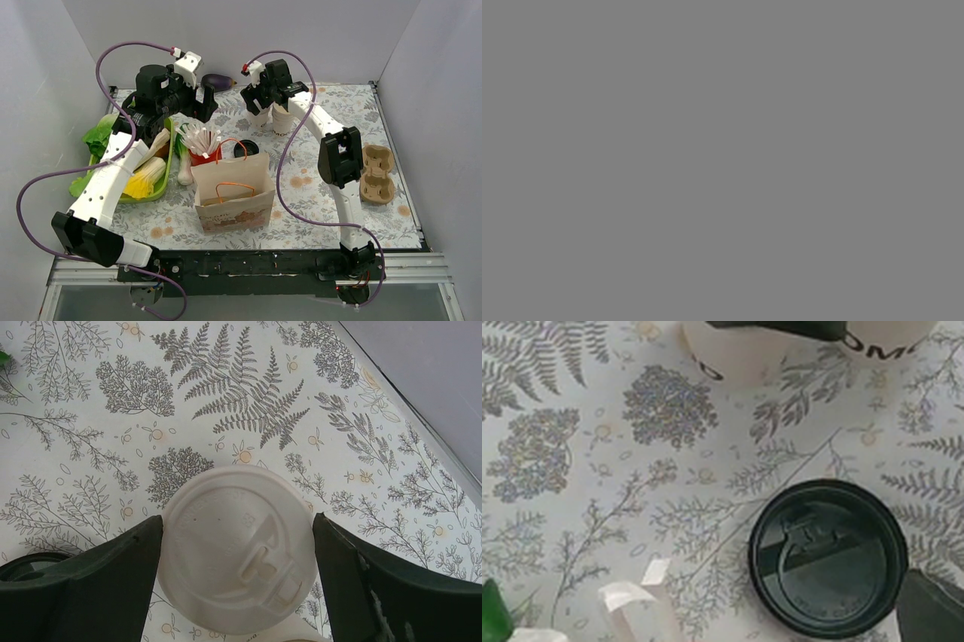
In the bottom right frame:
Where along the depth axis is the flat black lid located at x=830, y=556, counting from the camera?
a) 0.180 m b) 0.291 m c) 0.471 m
c) 0.471 m

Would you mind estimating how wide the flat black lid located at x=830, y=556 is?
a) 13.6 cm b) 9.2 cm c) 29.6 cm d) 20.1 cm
b) 9.2 cm

